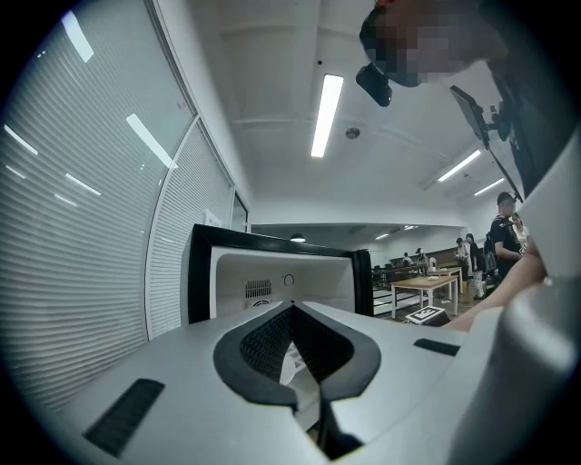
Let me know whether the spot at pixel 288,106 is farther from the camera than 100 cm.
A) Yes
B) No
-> A)
